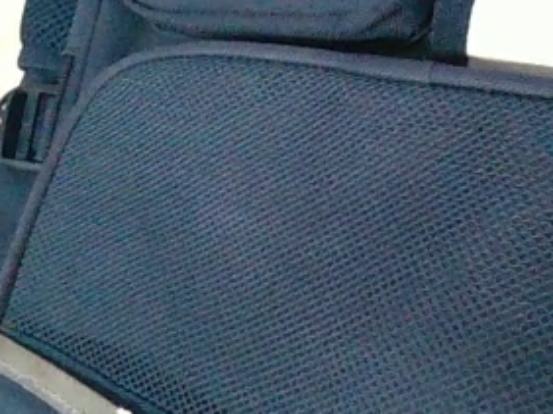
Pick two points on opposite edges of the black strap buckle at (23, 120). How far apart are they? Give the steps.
Physical span: about 3.0 cm
Edge pixels: (14, 166), (30, 85)
Span in the image = sqrt((30 - 14)^2 + (166 - 85)^2) = 83 px
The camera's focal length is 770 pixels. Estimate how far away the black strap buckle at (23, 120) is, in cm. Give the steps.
Depth = focal length * physical span / span in the image = 770 * 3.0 / 83 = 27.8 cm
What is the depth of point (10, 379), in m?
0.218
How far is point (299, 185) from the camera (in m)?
0.191
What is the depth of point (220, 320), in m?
0.192
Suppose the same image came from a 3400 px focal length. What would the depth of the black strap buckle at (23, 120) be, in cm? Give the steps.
Depth = focal length * physical span / span in the image = 3400 * 3.0 / 83 = 122.9 cm
